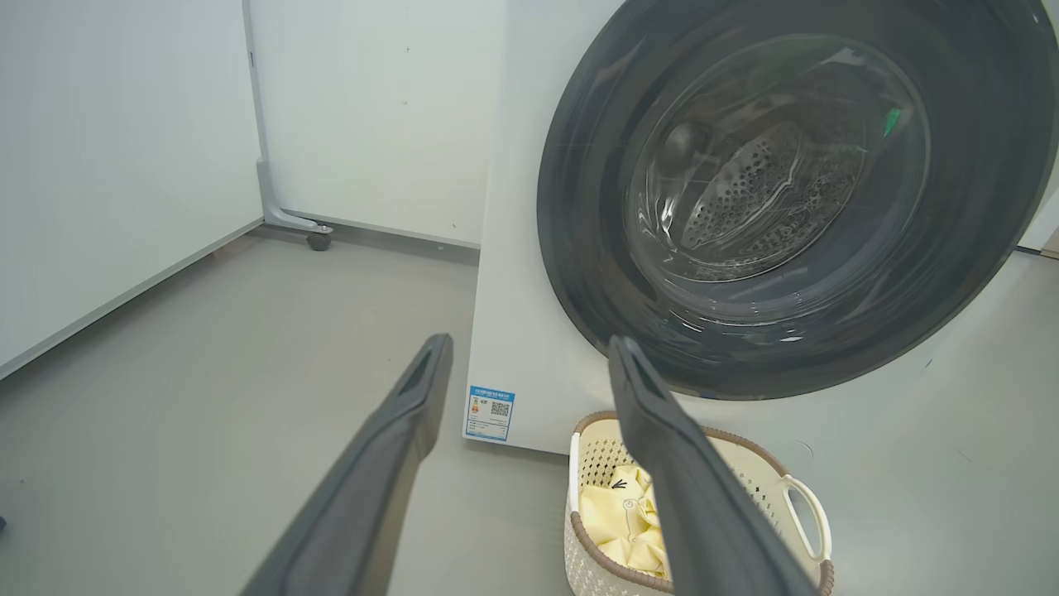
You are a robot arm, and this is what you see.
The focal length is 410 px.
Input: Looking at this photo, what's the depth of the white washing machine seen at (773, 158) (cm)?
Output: about 44.6 centimetres
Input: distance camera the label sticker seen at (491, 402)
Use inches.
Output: about 23.4 inches
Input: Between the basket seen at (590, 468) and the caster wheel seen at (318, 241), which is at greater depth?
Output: the caster wheel
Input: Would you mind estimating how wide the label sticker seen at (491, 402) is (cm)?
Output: about 6.3 centimetres
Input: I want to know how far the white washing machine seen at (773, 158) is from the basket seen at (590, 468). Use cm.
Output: about 47.8 centimetres
